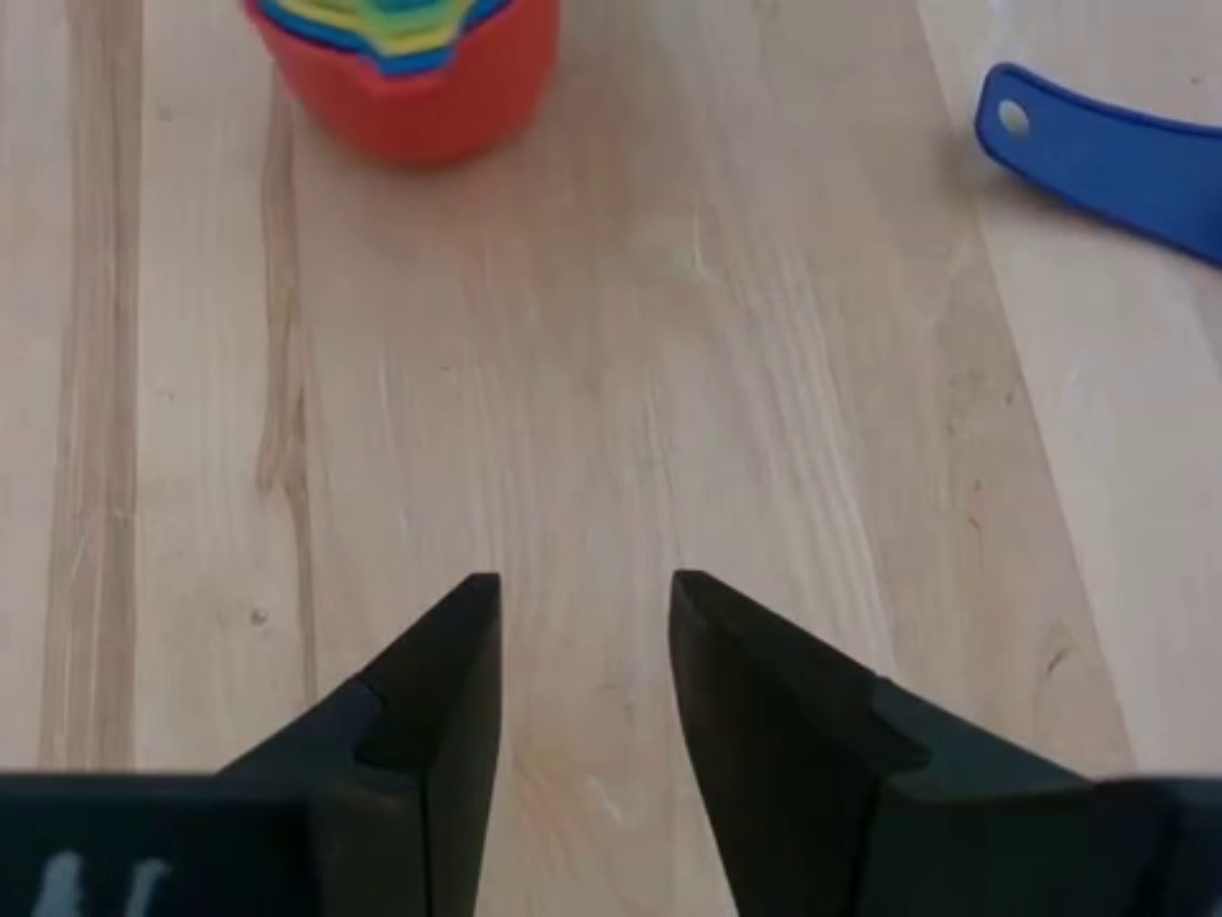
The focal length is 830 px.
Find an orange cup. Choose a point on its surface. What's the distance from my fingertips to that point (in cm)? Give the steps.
Where the fingertips would meet: at (581, 602), depth ≈ 10.9 cm
Orange cup: at (423, 118), depth ≈ 21.5 cm
Ahead = object depth - fingertip depth = 21.5 - 10.9 = 10.6 cm
Right of the fingertips ≈ -3.1 cm
Down from the fingertips ≈ -10.9 cm
Distance = √(ahead² + right² + down²) = √(10.6² + (-3.1)² + (-10.9)²) = 15.5 cm
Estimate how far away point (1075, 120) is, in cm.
21.7
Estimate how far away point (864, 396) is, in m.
0.208
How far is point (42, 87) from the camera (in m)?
0.256
